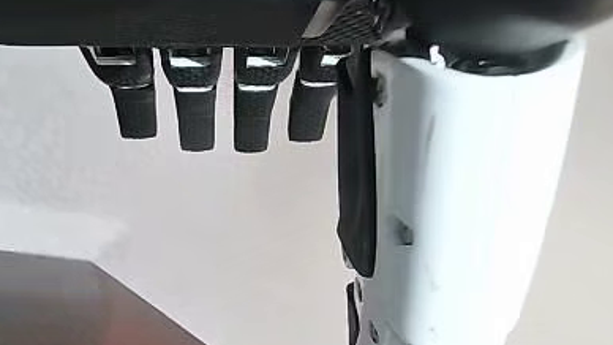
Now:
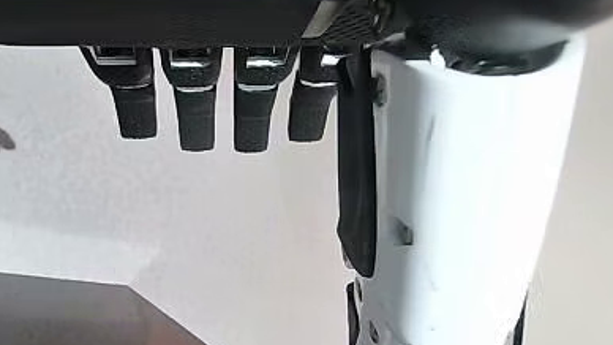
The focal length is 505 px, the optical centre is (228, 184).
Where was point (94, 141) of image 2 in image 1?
[55, 109]
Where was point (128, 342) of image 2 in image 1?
[90, 317]
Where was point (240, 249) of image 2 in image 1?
[206, 226]
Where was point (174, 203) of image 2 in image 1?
[139, 177]
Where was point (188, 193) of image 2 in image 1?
[154, 168]
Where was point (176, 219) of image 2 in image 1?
[140, 193]
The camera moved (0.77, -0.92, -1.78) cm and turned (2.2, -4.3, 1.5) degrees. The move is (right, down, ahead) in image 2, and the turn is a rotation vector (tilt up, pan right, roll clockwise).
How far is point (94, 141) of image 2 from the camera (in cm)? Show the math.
Same point in image 1: (55, 109)
Lens distortion: small
With the camera's turn undone = (55, 109) rotated by (-2.2, 4.3, -1.5) degrees = (95, 134)
Disparity in y = 134 - 141 = -7 px, too small to triangulate
Estimated depth ~ 75.3 cm
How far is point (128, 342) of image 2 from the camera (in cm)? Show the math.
Same point in image 1: (90, 317)
Lens distortion: small
With the camera's turn undone = (90, 317) rotated by (-2.2, 4.3, -1.5) degrees = (132, 339)
Disparity in x = 132 - 128 = 4 px, too small to triangulate
Estimated depth ~ 54.6 cm
